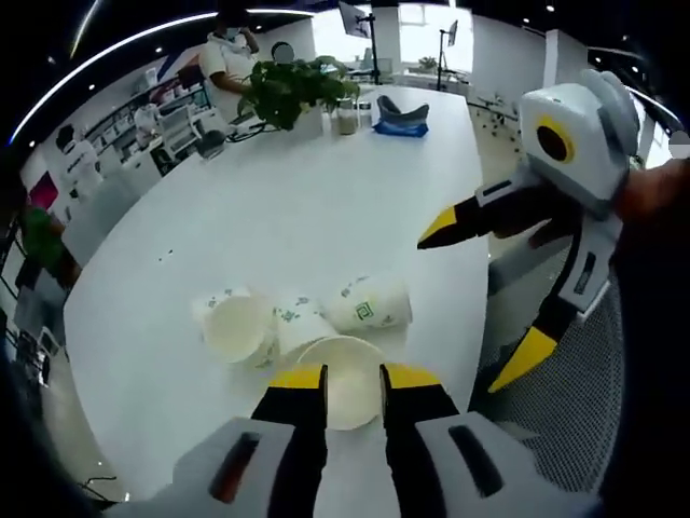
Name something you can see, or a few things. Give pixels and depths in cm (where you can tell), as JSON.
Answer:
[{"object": "person", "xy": [226, 55]}, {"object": "white table", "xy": [270, 206], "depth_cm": 44.7}, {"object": "potted plant", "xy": [291, 86], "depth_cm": 50.2}, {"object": "mesh chair", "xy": [561, 400]}]

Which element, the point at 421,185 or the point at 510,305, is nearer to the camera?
the point at 510,305

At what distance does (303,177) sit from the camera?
510 mm

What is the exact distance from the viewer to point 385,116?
0.621 meters

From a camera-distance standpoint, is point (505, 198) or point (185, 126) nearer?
point (505, 198)

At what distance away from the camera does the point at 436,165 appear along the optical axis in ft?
1.669

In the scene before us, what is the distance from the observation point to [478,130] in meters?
2.719

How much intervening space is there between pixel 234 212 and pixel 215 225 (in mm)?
53

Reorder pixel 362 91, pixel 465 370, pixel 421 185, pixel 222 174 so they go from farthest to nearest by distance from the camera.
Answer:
1. pixel 362 91
2. pixel 222 174
3. pixel 421 185
4. pixel 465 370

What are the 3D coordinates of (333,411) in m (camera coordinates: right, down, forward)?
(-0.013, 0.114, 0.142)

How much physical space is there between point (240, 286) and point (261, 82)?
0.575 m

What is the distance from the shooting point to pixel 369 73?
59.92 inches

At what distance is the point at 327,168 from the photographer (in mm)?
525

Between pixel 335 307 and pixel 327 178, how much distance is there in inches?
13.69

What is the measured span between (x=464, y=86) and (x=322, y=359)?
336.4cm

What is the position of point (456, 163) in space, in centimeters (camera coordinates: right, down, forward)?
(27.9, -24.9, 51.8)

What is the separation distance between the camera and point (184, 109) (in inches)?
66.77

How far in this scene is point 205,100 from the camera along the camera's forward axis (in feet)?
8.196
